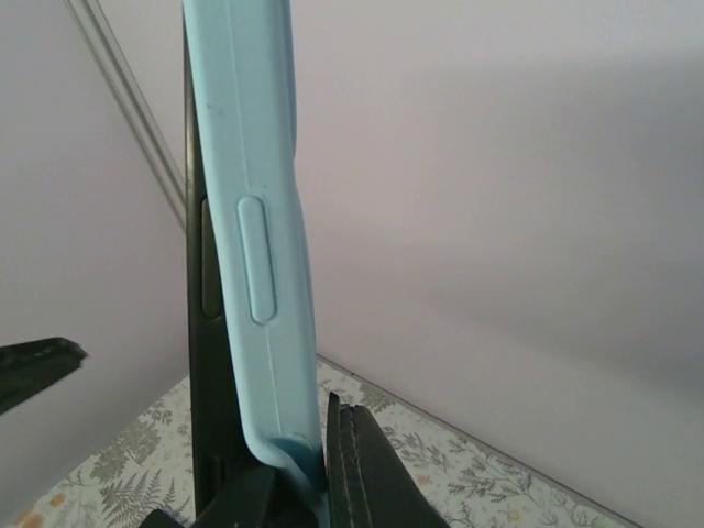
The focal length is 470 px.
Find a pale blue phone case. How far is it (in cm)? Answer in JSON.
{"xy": [239, 35], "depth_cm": 5.8}
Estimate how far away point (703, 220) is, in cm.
24.2
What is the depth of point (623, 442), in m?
0.380
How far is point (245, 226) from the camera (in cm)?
6.3
